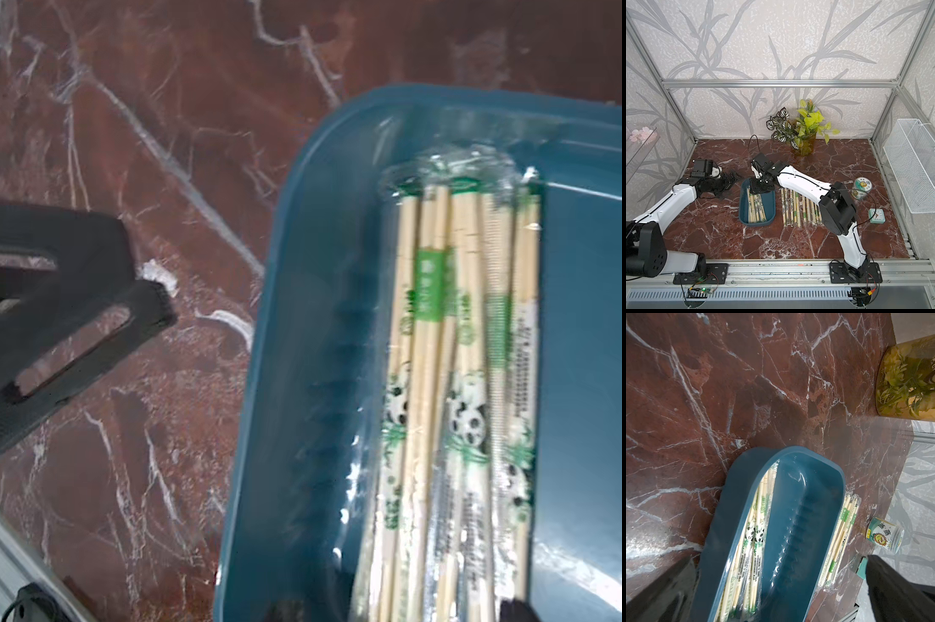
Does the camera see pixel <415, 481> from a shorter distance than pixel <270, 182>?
Yes.
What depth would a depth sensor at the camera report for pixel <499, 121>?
16.6 cm.
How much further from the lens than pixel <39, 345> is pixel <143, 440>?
26.9 cm.
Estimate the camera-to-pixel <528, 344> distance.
21.3 cm.
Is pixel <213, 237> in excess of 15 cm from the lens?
Yes.
